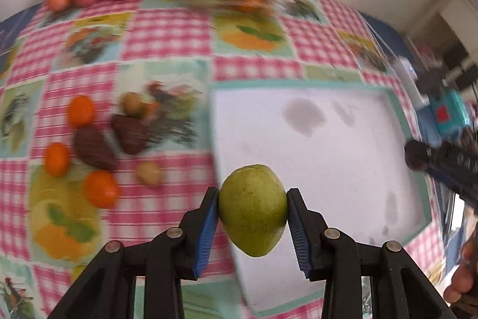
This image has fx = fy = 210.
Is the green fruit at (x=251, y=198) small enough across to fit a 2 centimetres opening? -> No.
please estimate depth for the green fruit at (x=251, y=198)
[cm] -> 9.8
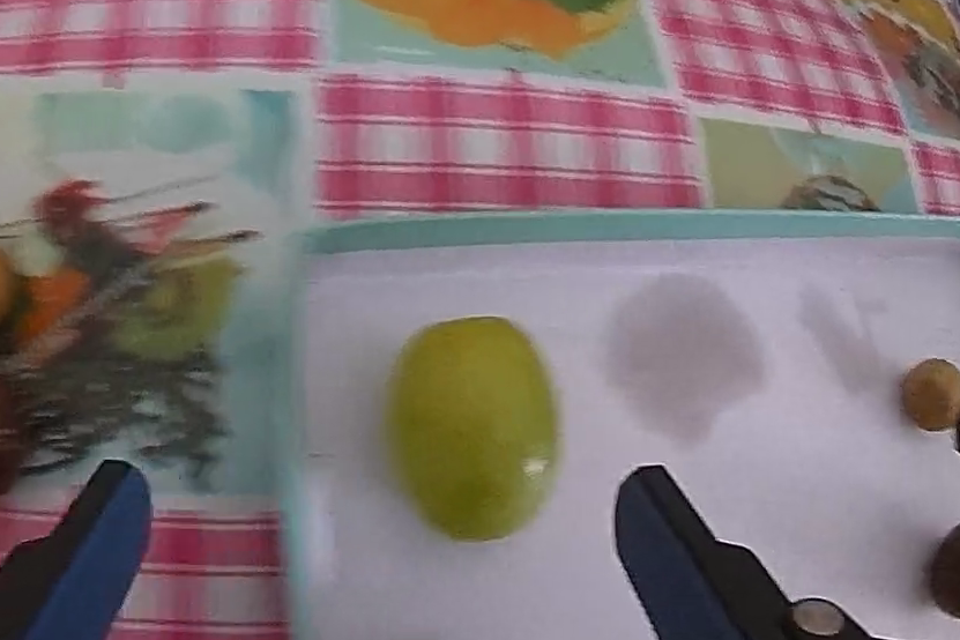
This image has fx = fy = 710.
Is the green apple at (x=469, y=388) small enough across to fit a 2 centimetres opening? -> No.
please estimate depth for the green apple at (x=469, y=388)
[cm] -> 15.1
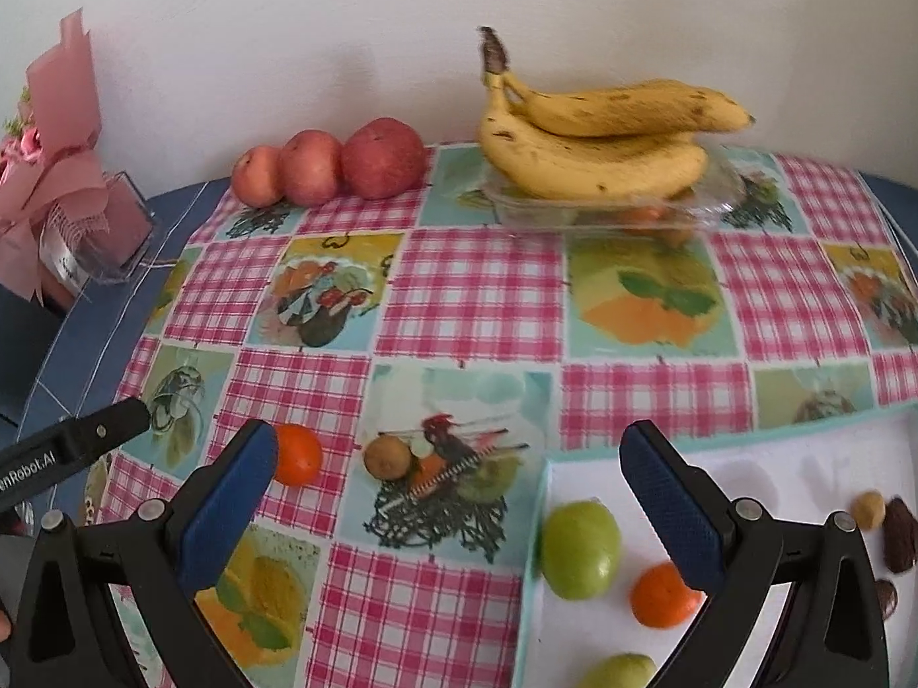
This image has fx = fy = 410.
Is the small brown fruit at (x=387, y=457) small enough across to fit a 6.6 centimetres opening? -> Yes.
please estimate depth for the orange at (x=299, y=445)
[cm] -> 21.7
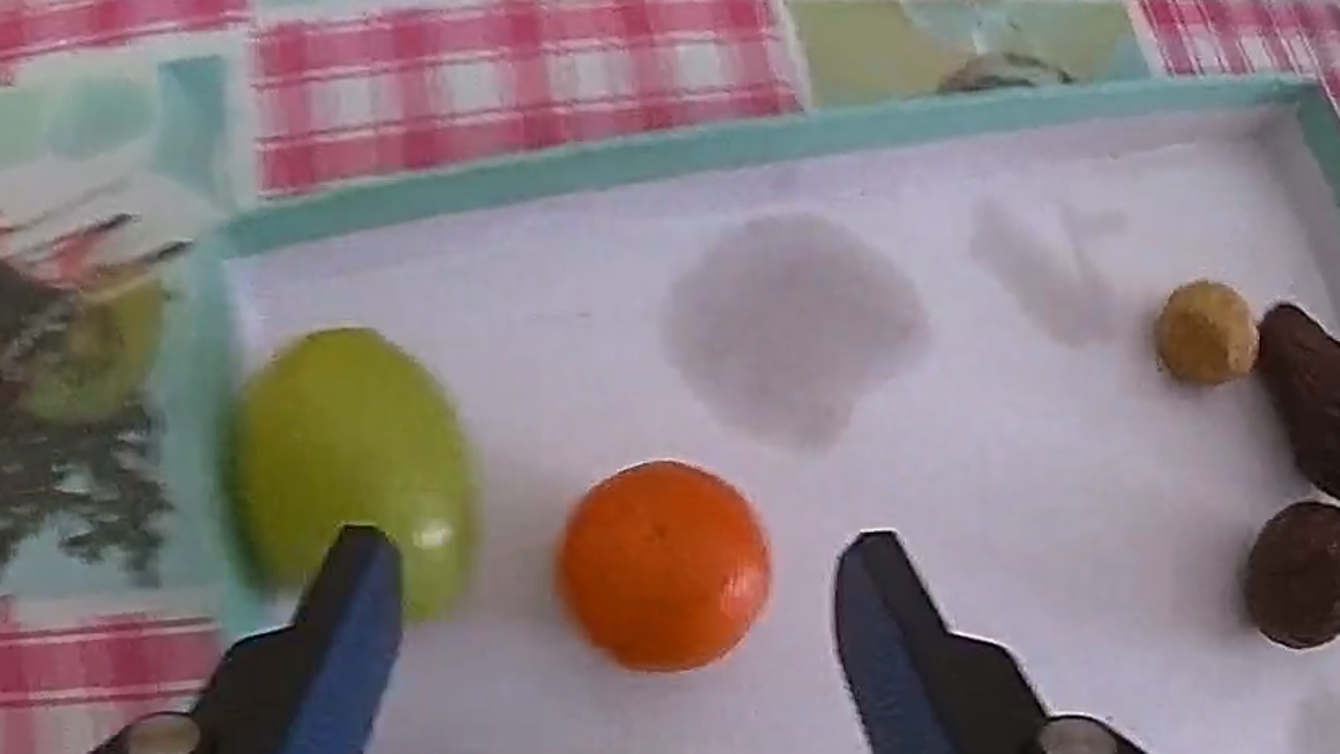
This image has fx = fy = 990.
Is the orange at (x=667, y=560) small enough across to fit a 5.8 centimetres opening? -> Yes.
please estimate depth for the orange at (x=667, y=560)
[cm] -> 15.3
